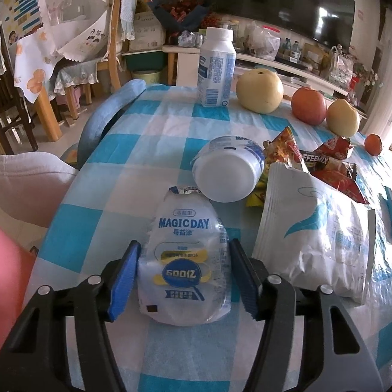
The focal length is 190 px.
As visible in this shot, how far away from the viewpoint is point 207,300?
0.088 metres

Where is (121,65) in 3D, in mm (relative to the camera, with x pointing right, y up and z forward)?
(-513, 933, 988)

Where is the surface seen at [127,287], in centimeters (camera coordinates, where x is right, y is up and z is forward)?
(-3.4, -4.6, 8.0)

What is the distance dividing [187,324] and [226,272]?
3.7 cm

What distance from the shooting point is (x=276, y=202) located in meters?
0.112

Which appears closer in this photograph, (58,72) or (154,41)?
(58,72)

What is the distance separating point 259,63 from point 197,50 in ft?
1.452

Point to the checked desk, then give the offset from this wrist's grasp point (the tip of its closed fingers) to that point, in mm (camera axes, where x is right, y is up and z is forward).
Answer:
(133,150), offset (-59, 84, 58)

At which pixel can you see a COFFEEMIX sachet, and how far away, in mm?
(316, 157), 177 mm

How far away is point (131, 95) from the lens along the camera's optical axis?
28.1cm

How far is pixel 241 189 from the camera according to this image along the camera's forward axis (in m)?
0.118

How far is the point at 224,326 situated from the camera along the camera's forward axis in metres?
0.094

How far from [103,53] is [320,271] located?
1.328 meters

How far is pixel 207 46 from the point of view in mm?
201

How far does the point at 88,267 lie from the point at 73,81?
1.316m

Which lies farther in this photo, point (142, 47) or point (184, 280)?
point (142, 47)

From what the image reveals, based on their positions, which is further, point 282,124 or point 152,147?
point 282,124

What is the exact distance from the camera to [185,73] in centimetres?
103.9

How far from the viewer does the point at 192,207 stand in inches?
4.72
